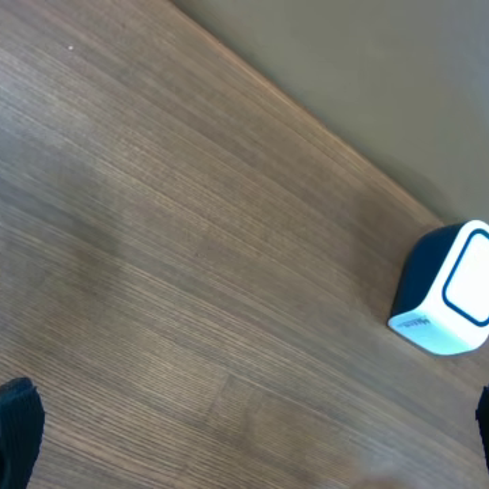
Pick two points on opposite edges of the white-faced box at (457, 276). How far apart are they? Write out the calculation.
True size ≈ 13.8 cm
Edge pixels: (423, 346), (484, 225)
Apparent size = √((484 − 423)² + (346 − 225)²) = 136 px
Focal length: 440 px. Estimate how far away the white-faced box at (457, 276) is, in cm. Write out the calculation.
Distance from the camera = focal length × true size ÷ apparent size = 440 × 13.8 ÷ 136 = 44.6 cm
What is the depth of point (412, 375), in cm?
46.4
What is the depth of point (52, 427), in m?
0.31
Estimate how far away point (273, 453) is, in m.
0.38
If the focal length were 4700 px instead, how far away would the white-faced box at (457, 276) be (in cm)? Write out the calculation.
Distance from the camera = focal length × true size ÷ apparent size = 4700 × 13.8 ÷ 136 = 476.9 cm
